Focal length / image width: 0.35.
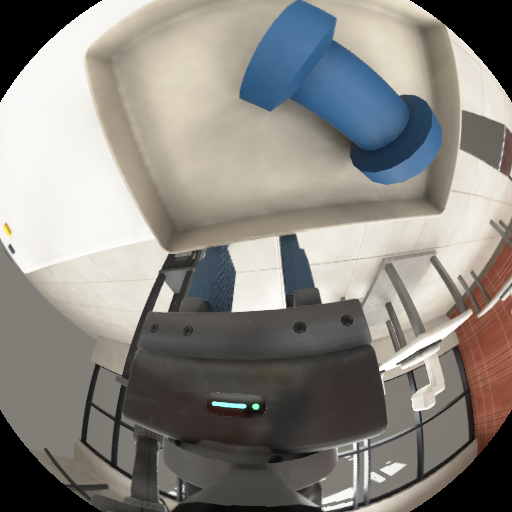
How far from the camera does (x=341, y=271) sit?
4.293 feet

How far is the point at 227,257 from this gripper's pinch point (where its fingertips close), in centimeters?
2.1

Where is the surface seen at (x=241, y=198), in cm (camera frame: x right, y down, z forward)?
(-1.0, -3.9, 11.8)

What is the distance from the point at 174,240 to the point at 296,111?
11.9 centimetres

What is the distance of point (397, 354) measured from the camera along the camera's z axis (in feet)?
2.981

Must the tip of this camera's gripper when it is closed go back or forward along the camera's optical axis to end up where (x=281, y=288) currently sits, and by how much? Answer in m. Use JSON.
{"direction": "forward", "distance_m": 1.323}

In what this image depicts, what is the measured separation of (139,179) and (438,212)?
216 mm

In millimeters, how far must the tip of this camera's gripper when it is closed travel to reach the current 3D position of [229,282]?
29

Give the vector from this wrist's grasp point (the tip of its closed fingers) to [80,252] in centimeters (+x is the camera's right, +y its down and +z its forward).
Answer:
(-23.8, -0.3, 3.0)

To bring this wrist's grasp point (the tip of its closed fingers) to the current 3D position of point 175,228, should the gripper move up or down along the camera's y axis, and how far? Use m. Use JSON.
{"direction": "up", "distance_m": 0.019}

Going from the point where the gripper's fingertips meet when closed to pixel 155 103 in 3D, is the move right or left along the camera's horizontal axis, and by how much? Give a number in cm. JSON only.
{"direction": "left", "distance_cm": 6.1}

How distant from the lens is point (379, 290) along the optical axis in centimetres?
142.2

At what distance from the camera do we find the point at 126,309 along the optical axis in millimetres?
1925

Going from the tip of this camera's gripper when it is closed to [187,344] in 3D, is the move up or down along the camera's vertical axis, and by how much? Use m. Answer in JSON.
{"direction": "down", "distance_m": 0.036}

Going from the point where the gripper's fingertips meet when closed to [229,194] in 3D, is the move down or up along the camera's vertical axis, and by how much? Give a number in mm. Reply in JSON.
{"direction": "up", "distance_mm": 39}

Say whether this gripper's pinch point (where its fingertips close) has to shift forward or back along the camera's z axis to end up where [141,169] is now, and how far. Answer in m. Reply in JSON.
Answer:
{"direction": "back", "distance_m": 0.040}

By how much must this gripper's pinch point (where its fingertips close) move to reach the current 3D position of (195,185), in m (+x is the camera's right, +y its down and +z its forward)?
(-0.040, -0.045, -0.021)

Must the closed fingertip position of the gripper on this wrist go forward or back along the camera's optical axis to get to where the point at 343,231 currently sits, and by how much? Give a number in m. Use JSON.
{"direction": "forward", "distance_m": 0.920}

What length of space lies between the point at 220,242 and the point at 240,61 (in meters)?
0.112

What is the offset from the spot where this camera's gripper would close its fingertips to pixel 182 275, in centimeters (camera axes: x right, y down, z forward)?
(-28.6, 7.8, 52.8)
